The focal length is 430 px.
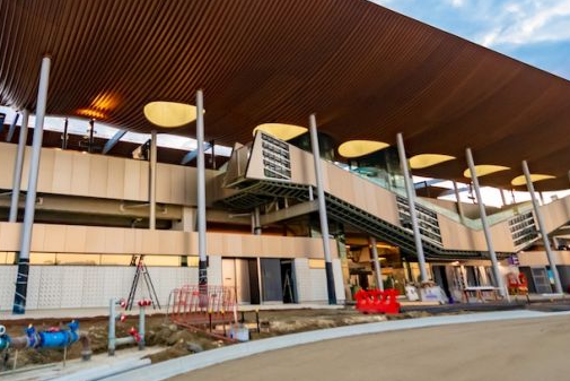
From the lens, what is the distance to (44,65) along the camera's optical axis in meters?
18.7

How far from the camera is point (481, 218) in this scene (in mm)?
35387

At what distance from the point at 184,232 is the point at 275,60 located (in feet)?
34.3

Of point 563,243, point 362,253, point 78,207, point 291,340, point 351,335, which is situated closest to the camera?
point 291,340

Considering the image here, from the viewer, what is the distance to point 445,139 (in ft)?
112

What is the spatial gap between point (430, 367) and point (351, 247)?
103 ft

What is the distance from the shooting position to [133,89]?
2302cm

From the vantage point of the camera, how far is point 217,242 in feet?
79.5

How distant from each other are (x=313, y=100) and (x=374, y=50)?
481 centimetres

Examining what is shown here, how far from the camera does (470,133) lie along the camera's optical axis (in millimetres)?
33783

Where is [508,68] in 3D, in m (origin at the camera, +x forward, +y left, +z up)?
(27.42, -12.74, 7.40)

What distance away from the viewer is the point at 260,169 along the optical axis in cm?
2360

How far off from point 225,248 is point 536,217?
92.8ft

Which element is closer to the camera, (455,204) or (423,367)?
(423,367)

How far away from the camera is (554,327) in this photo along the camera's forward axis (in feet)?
47.7

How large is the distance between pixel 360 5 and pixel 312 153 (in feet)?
33.3

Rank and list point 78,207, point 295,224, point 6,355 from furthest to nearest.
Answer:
1. point 295,224
2. point 78,207
3. point 6,355

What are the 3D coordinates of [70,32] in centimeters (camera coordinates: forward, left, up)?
(1800, 1010, 743)

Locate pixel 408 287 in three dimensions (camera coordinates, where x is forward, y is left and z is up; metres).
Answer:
(30.37, -7.38, -5.90)

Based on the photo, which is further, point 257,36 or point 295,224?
point 295,224

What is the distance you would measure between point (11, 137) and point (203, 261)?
52.2ft

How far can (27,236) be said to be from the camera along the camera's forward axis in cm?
1728
